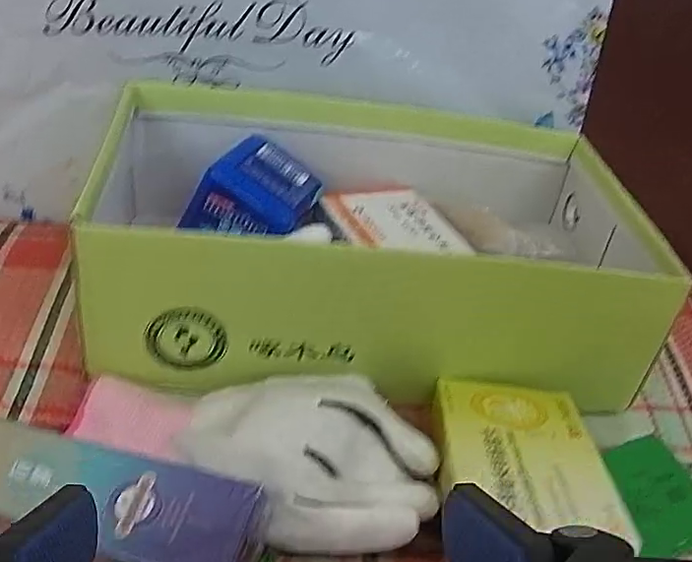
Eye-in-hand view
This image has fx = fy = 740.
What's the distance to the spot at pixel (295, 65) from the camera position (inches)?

Close to 15.9 in.

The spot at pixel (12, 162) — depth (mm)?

Looks like 414 mm.

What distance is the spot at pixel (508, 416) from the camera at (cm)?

The depth is 30.7 cm.

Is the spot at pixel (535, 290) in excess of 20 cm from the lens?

Yes.

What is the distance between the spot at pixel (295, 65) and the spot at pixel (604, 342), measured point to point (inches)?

My estimate is 8.8 in.

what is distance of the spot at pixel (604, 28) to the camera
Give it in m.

Maybe 0.412 m.

